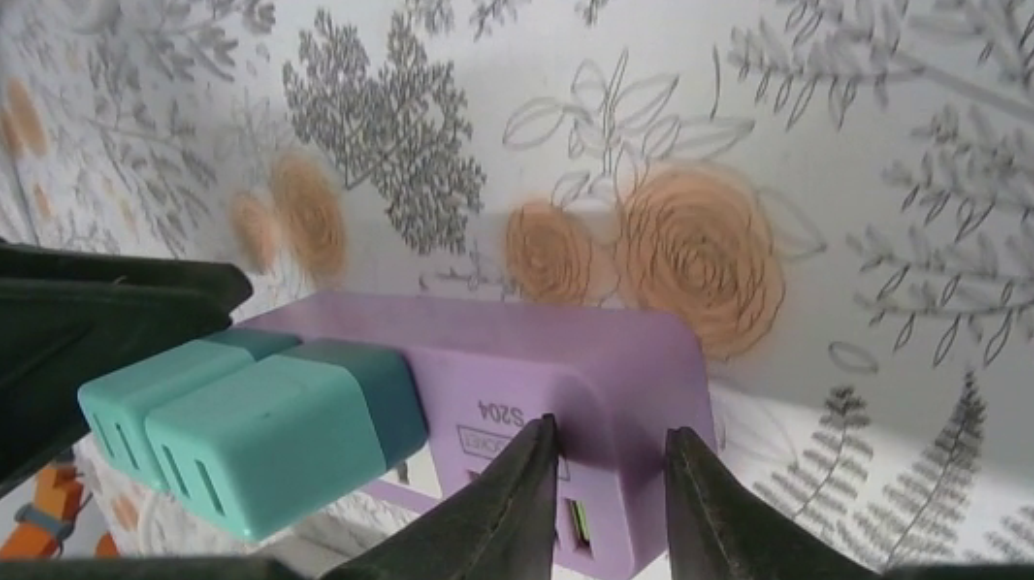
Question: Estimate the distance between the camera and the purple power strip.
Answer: 0.142m.

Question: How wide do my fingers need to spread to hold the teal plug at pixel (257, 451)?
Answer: 0.055m.

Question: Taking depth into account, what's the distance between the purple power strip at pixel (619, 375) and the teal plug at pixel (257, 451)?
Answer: 0.072m.

